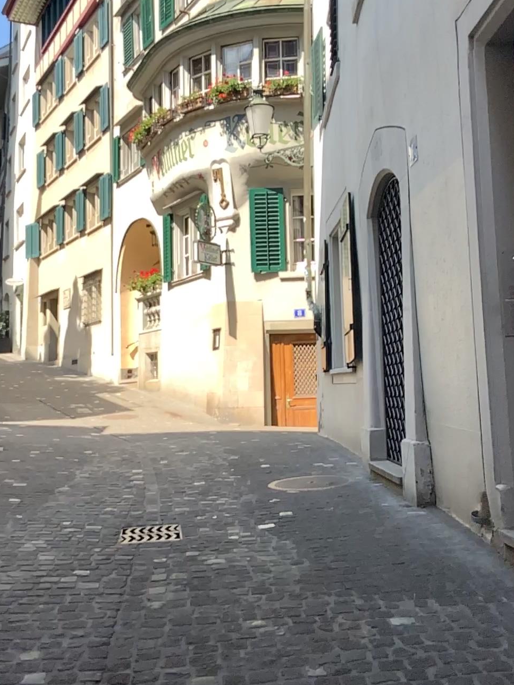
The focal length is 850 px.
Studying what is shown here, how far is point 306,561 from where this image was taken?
4487 millimetres

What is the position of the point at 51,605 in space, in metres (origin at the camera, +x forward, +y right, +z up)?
(3.87, -0.92, -1.17)

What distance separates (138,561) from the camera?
458cm

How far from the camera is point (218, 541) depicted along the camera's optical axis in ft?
16.3

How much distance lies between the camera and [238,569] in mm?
4403

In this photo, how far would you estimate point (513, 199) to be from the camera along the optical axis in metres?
4.49

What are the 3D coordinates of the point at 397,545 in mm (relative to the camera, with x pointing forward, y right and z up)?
(4666, 770, -1106)

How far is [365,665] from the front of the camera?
10.1ft

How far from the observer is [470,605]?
3634mm

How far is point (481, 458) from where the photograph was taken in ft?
15.2

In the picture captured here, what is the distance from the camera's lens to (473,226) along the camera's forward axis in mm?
4551
